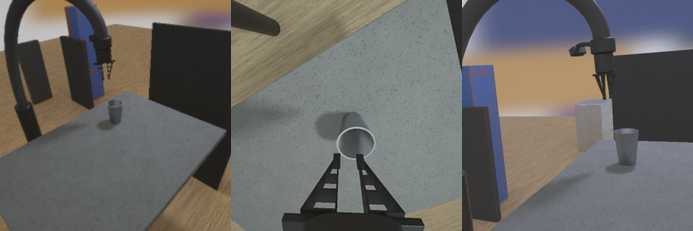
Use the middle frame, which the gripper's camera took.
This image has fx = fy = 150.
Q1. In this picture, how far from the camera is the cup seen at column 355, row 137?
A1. 348 millimetres.

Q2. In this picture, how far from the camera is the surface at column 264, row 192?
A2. 458 millimetres.

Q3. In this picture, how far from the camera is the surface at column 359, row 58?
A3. 311 millimetres.

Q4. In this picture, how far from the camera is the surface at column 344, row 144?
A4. 317 millimetres.

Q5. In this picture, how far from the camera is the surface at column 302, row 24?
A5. 851 millimetres.

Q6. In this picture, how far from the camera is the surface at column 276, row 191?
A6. 457 millimetres.

